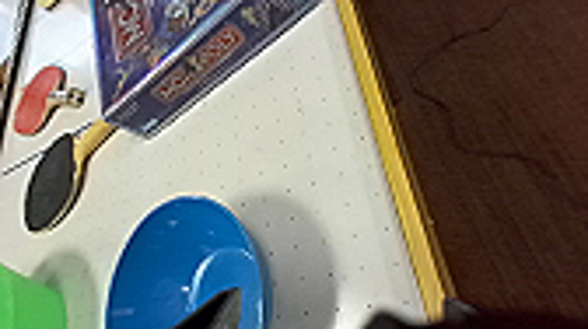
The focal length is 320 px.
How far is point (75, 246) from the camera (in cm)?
39.6
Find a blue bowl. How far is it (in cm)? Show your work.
Location: (190, 257)
Endpoints: (120, 262), (257, 262)
Size in pixels = 257 − 120 = 137 px
Real size ≈ 11.0 cm
Depth = focal length × real size ÷ size in pixels = 320 × 11.0 ÷ 137 = 25.7 cm
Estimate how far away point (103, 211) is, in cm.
38.7
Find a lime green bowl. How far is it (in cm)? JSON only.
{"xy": [33, 302], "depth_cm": 32.9}
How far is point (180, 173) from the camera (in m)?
0.337
